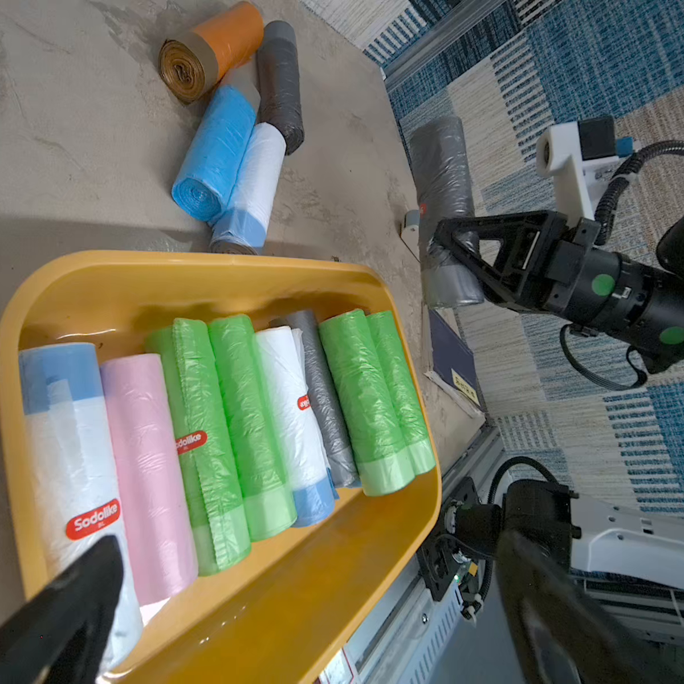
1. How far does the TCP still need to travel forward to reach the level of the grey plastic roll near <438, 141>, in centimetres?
30.1
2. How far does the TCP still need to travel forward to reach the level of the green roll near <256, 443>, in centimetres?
14.7
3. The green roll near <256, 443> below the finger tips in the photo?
no
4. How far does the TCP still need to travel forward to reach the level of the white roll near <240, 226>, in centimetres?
26.0
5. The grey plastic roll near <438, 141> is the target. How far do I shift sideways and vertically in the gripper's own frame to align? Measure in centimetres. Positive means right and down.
11.0, -7.7
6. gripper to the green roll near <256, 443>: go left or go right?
left
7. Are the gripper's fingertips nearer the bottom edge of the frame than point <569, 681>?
no
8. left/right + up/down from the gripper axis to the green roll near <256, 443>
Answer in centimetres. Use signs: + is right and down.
-4.0, 10.1
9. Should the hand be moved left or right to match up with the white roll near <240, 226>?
left
